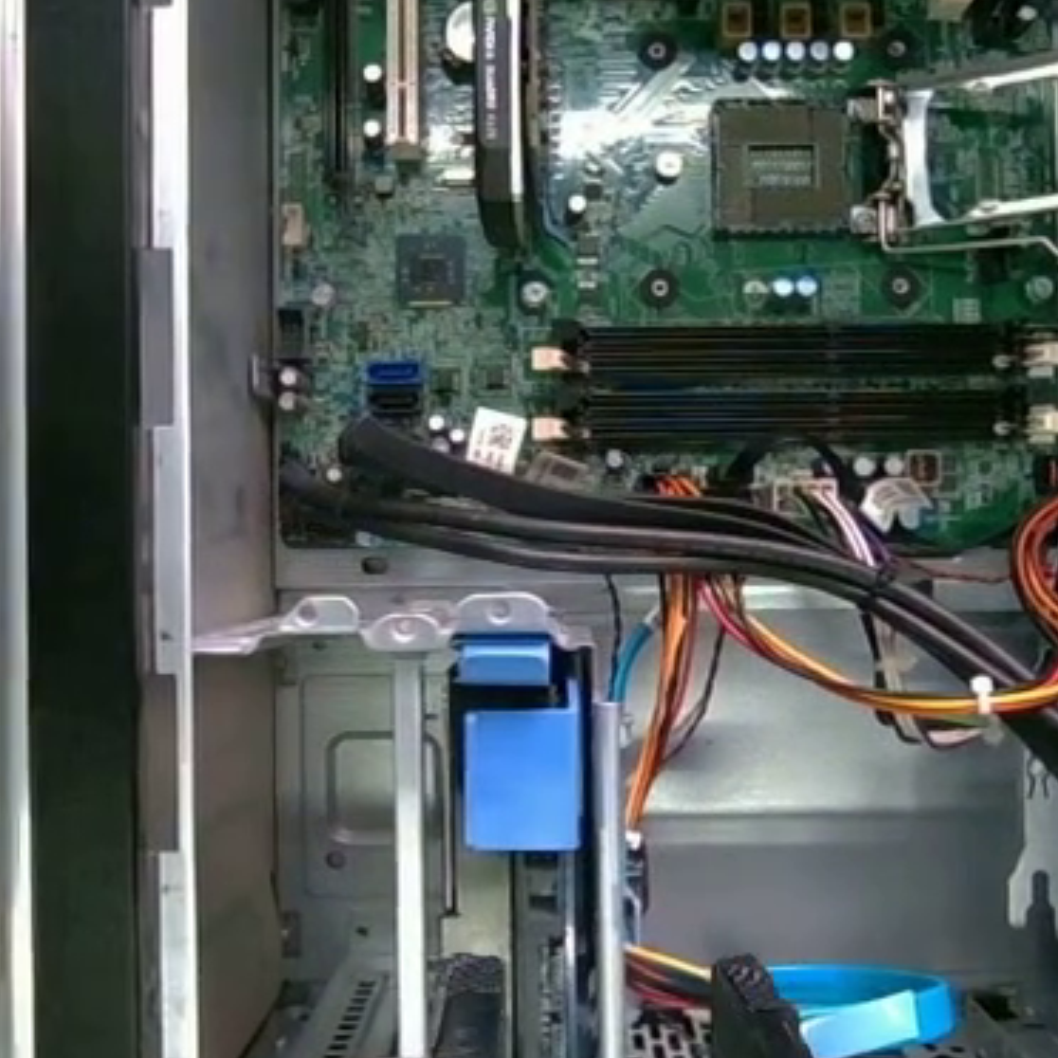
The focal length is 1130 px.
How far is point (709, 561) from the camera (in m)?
0.286
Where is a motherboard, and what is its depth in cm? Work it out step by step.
Pixel: (607, 243)
Edge pixels: (281, 200), (1006, 204)
Size in the image = sqrt((1006 - 281)^2 + (204 - 200)^2) = 725 px
Real size ≈ 22.2 cm
Distance = focal length * real size / size in the image = 1130 * 22.2 / 725 = 34.6 cm
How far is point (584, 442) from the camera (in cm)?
34.3
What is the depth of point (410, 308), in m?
0.351
